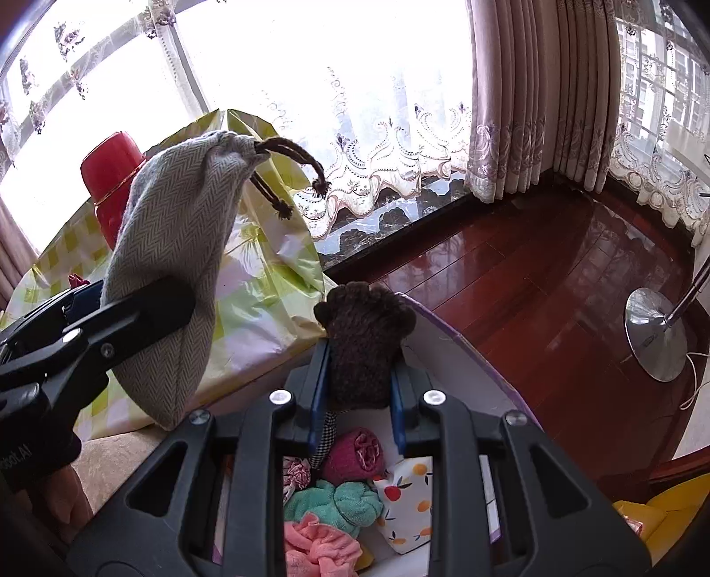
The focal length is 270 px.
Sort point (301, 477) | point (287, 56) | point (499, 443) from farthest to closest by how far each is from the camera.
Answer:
point (287, 56) > point (301, 477) > point (499, 443)

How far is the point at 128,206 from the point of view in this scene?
0.078m

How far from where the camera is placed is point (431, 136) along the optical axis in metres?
0.983

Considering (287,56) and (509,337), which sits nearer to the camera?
(287,56)

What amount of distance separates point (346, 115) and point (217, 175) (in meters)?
0.837

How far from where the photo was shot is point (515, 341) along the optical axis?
0.791m

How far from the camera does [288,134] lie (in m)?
0.728

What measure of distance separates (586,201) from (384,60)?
1370mm

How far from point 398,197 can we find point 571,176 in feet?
3.414

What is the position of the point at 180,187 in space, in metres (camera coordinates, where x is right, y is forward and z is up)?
(-0.061, 0.076, 0.030)

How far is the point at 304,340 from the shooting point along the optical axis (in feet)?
0.769

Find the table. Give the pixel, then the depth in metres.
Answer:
(266, 284), 0.277 metres

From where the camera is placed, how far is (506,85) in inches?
27.14

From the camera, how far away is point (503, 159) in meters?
0.927

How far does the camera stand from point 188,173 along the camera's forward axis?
7.7 centimetres

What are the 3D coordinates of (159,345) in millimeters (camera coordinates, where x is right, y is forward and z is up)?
(-68, 73, -24)

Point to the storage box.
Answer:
[466, 355]

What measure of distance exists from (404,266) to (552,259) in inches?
26.20

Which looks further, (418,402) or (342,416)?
(342,416)
